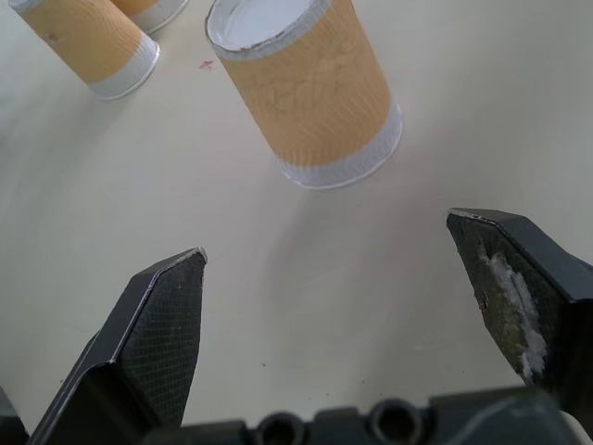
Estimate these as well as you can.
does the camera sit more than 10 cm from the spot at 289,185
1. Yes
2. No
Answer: 1.
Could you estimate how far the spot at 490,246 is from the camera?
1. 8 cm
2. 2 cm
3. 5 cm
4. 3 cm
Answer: 1.
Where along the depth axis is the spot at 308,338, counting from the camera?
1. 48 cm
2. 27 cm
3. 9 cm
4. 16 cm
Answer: 4.
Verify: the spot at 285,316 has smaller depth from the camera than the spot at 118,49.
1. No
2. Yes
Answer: 2.
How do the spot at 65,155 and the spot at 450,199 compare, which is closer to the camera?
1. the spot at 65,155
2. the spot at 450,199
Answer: 2.
